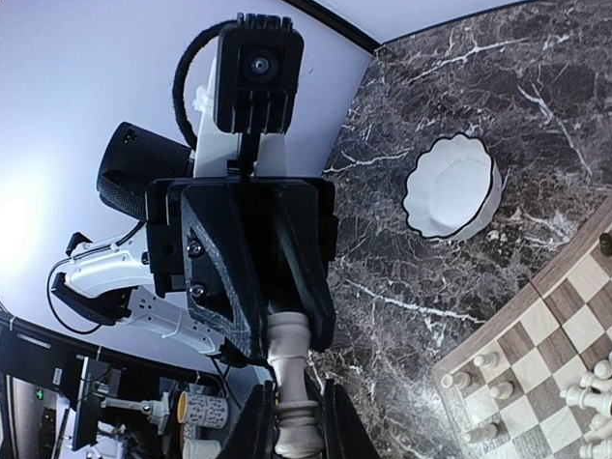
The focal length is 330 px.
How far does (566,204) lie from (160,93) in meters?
0.747

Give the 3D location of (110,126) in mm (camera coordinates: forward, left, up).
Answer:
(615, 426, 227)

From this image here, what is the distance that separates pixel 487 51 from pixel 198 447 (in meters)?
1.034

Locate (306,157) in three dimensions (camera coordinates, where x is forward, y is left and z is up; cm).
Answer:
(81.1, 0.0, 18.0)

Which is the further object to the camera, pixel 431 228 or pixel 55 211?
pixel 55 211

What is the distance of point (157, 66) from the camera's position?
0.622 meters

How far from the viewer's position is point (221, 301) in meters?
0.143

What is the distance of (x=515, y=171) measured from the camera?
331 mm

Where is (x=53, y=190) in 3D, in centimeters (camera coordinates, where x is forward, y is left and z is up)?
(59.3, 56.6, 8.8)

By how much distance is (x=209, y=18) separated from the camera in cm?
63.5

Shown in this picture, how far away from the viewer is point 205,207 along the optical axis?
5.16 inches

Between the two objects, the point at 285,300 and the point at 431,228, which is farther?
the point at 431,228

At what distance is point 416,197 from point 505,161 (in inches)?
5.05

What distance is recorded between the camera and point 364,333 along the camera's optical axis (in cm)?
46.6

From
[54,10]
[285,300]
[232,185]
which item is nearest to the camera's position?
[285,300]

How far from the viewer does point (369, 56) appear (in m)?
0.815

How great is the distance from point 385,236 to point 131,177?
15.41 inches

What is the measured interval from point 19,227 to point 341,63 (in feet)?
2.955

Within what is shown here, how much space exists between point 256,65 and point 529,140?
0.347m

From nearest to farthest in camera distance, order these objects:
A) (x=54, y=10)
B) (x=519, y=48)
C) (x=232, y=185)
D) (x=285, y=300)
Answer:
(x=285, y=300) → (x=232, y=185) → (x=519, y=48) → (x=54, y=10)

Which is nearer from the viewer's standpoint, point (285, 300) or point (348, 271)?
point (285, 300)

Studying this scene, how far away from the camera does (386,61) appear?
684 millimetres

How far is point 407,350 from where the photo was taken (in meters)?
0.389
